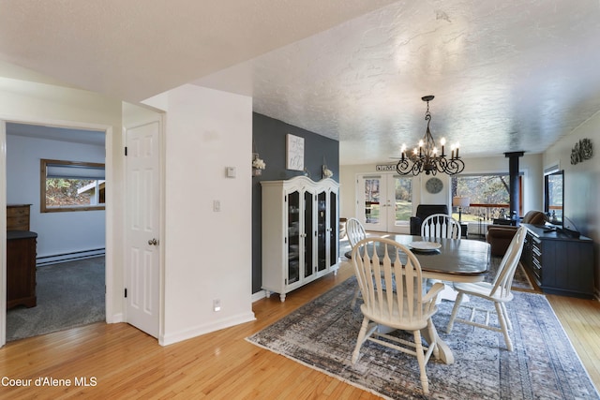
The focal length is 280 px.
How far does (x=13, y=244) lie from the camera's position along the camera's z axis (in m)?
2.95

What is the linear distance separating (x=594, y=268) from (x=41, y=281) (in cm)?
737

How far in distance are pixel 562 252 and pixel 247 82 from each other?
4267mm

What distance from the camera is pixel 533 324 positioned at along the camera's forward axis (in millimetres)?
2736

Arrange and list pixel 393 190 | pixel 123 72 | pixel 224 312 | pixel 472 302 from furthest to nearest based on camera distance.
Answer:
pixel 393 190 > pixel 472 302 > pixel 224 312 > pixel 123 72

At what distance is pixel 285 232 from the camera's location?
339 cm

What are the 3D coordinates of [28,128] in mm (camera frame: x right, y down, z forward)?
(-4171, -1095, 4336)

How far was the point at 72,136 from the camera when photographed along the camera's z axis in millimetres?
4809

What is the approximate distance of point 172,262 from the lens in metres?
2.44

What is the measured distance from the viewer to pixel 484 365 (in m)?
2.09

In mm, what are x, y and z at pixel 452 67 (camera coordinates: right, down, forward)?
(1195, -1037, 2213)

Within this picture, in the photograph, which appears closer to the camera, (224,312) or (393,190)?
(224,312)

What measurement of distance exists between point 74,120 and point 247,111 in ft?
5.24

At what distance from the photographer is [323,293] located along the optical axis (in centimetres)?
362

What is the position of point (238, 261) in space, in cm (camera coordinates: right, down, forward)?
(-62, 63, 286)

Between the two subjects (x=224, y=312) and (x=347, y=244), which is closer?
(x=224, y=312)

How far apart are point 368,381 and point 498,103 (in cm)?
306

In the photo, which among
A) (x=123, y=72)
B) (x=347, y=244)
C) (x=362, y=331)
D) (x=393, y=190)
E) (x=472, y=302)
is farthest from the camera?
(x=393, y=190)

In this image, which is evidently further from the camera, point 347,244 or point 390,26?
point 347,244

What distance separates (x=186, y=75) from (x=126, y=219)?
178cm

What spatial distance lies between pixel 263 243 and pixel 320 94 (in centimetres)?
186

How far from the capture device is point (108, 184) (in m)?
2.79

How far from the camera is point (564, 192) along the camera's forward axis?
4590mm
